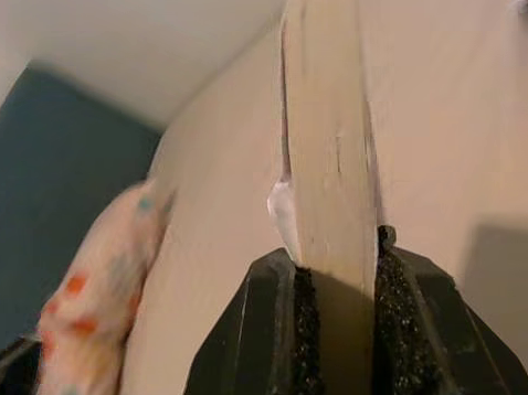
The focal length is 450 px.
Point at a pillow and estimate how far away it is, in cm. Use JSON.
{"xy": [87, 316], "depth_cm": 95.8}
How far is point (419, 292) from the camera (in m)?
0.070
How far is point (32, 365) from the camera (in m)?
0.241
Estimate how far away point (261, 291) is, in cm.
7.4
